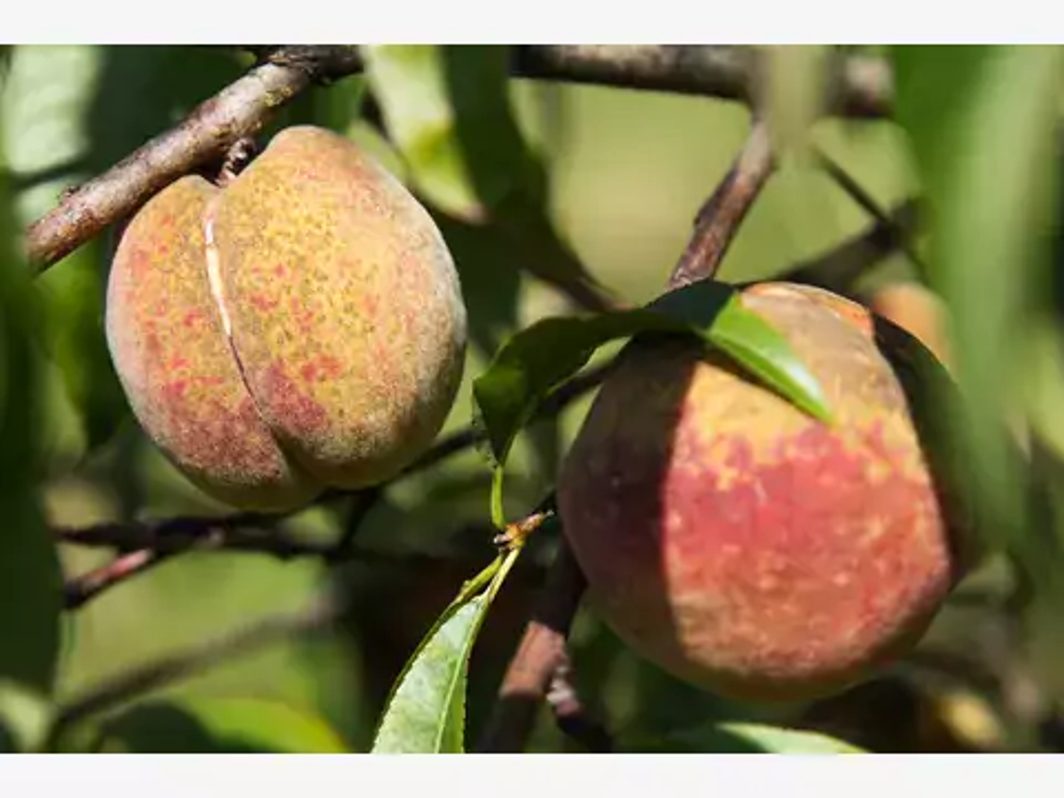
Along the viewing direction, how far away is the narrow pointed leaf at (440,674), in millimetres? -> Around 466 millimetres
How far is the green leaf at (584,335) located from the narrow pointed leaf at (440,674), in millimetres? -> Around 61 millimetres
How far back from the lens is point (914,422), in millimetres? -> Around 472 millimetres
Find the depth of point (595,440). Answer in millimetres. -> Around 483 millimetres
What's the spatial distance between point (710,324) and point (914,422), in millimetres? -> Around 40 millimetres
